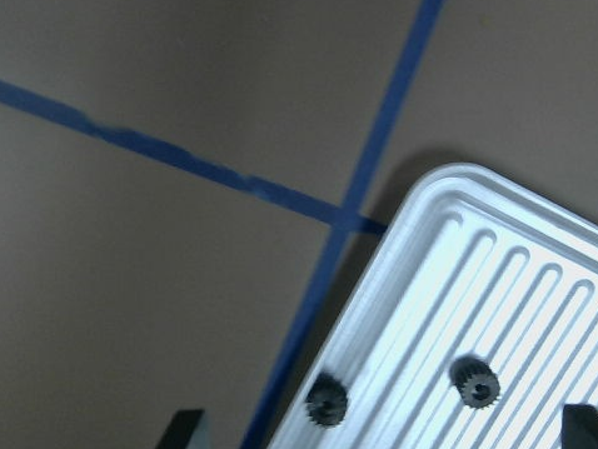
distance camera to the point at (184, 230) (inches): 11.5
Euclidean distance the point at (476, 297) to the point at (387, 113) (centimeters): 10.5
